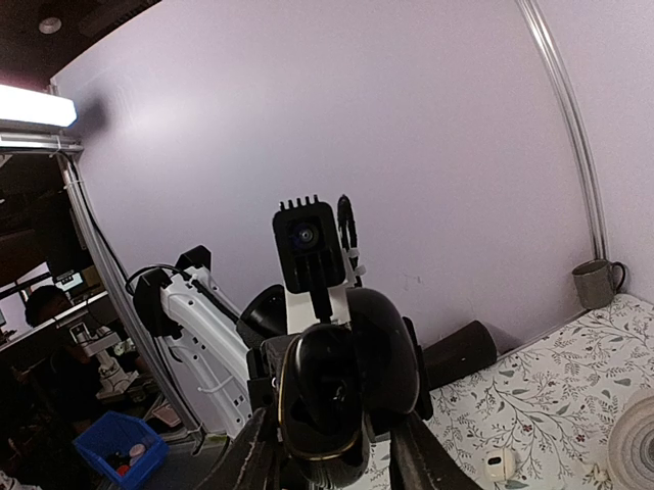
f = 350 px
(1) depth from camera for the surface at (393, 128)
Round it.
Solution: about 0.60 m
(2) How far into the scene is the surface at (542, 436), counting from the camera? Round it.
Solution: about 0.40 m
(3) what is distance of the surface at (212, 18) to the camera
Round it.
Solution: about 0.55 m
(4) Please estimate how far the surface at (270, 117) lies from the surface at (542, 436). Round it.
Solution: about 0.70 m
(5) which is deeper the surface at (250, 55) or the surface at (492, 296)
Solution: the surface at (492, 296)
(6) How far back from the lens is the surface at (270, 117)? Round it.
Solution: about 0.60 m
(7) Distance of the surface at (153, 104) from the lens? Round it.
Solution: about 0.59 m
